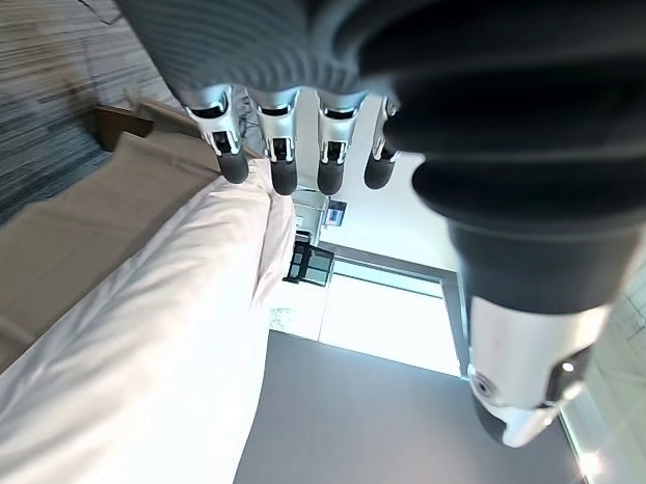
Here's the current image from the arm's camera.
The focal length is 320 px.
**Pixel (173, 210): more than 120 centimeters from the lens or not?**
no

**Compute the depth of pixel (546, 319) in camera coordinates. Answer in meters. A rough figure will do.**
0.07 meters

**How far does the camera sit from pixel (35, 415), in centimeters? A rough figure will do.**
27 centimeters

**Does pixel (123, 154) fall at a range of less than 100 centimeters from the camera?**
yes

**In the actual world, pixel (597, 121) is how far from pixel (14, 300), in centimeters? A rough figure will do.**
52 centimeters

